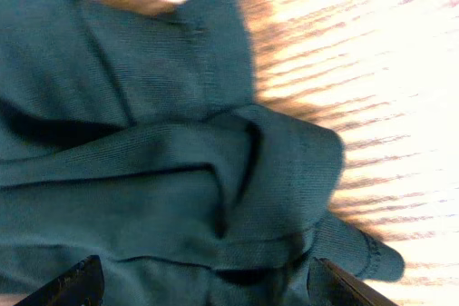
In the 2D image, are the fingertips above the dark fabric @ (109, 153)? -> No.
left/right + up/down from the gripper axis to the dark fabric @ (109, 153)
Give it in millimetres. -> It's 41 millimetres to the left and 25 millimetres up.
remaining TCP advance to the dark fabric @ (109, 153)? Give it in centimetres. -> About 3.7 centimetres, forward only.
